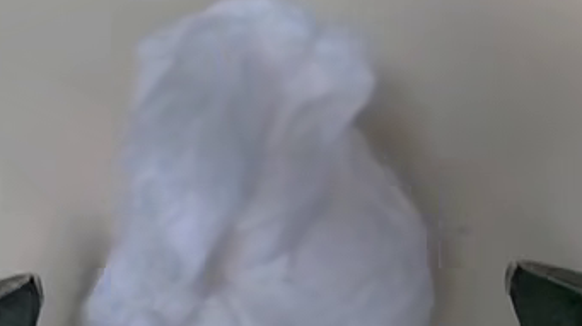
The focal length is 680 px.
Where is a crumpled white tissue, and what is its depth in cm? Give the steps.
Pixel: (263, 284)
Opposite edges: (94, 282), (396, 179)
Span in pixels = sqrt((396 - 94)^2 + (282 - 179)^2) = 319 px
Physical span ≈ 5.5 cm
Distance = focal length * physical span / span in pixels = 680 * 5.5 / 319 = 11.7 cm
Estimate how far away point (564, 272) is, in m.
0.093
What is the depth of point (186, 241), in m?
0.103
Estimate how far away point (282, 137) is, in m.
0.109
